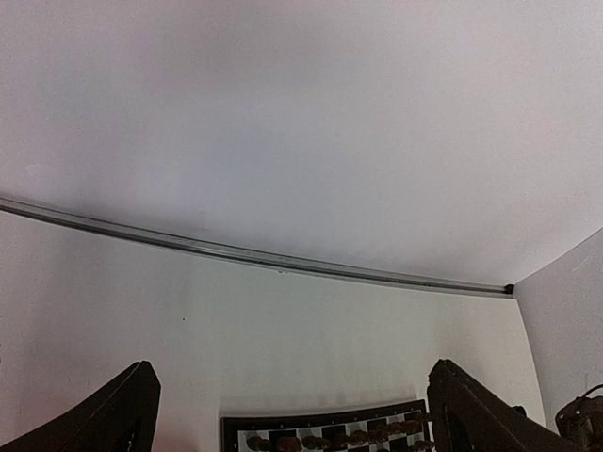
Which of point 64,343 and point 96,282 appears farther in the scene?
point 96,282

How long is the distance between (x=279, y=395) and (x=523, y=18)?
447 mm

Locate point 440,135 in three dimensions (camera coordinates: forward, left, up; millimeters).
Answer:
(292, -149, 86)

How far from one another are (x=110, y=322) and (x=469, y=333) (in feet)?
1.898

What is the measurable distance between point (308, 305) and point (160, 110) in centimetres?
29.7

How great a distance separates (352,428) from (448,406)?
308 millimetres

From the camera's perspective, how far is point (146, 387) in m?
0.086

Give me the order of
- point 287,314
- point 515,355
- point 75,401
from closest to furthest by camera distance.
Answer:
point 75,401 → point 287,314 → point 515,355

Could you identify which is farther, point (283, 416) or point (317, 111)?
point (283, 416)

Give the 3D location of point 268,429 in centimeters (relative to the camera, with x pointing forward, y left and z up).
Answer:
(28.6, 2.5, -21.9)

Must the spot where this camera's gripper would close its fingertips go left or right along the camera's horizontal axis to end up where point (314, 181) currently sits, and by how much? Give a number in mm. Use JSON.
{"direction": "right", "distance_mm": 23}

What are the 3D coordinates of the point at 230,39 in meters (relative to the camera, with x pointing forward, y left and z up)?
(0.207, 0.046, 0.134)

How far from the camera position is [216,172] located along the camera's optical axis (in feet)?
1.048

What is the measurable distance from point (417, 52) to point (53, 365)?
44.6 cm

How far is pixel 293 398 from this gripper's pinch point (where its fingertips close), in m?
0.283

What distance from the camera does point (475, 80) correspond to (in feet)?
0.780

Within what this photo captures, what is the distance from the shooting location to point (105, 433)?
6.0cm

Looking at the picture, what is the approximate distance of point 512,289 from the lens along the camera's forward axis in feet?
2.250

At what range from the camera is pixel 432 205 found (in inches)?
15.28

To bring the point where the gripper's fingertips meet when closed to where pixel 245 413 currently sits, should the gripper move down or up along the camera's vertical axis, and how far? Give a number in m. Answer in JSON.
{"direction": "down", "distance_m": 0.156}

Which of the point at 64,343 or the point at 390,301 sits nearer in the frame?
the point at 64,343

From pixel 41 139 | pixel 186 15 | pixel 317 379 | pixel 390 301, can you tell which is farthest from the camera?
pixel 390 301

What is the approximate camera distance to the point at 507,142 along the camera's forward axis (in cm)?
29.9

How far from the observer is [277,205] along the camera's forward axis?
36.9cm

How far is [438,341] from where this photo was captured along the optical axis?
470 millimetres

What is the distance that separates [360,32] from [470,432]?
0.801 ft

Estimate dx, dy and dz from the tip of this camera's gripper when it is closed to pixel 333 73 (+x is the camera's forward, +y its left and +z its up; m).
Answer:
(0.144, -0.033, 0.170)
